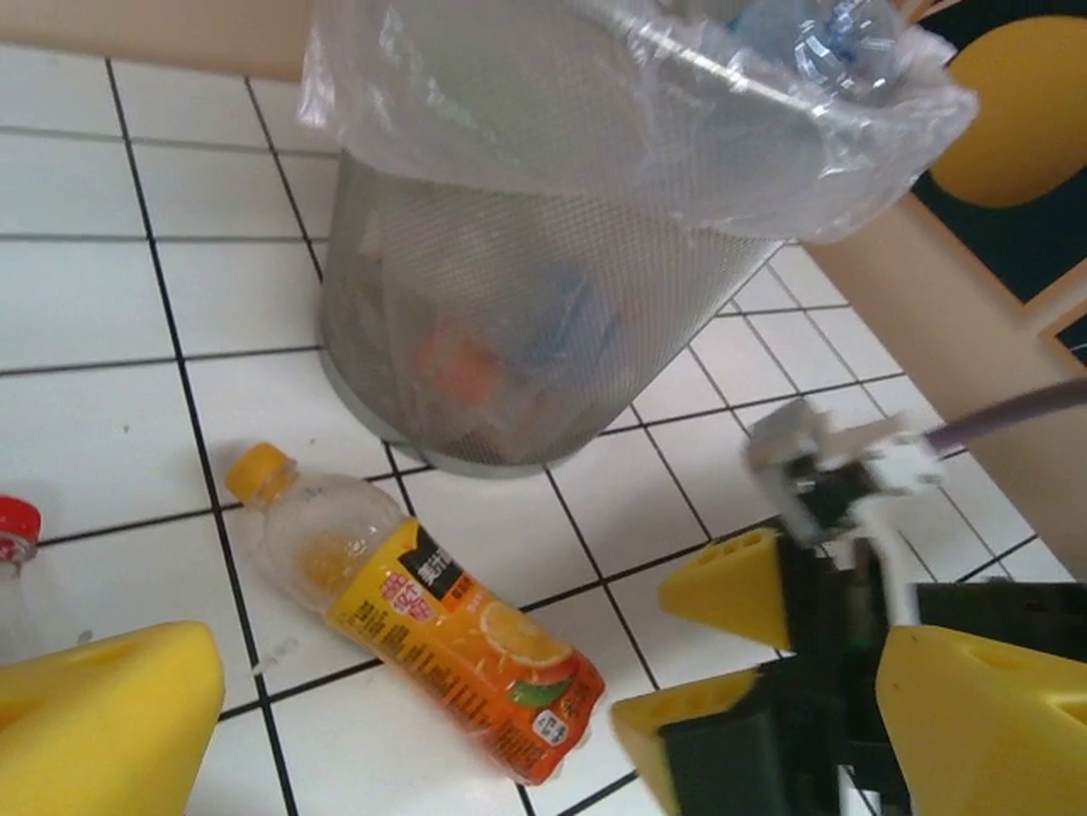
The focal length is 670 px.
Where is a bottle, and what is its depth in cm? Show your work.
Pixel: (342, 548)
Edge pixels: (236, 461), (578, 741)
Size in pixels = sqrt((578 - 236)^2 + (741 - 461)^2) = 442 px
Real size: about 20.3 cm
Distance = focal length * real size / size in pixels = 670 * 20.3 / 442 = 30.8 cm
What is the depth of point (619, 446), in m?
0.487
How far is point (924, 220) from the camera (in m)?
0.755
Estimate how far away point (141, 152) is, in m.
0.466
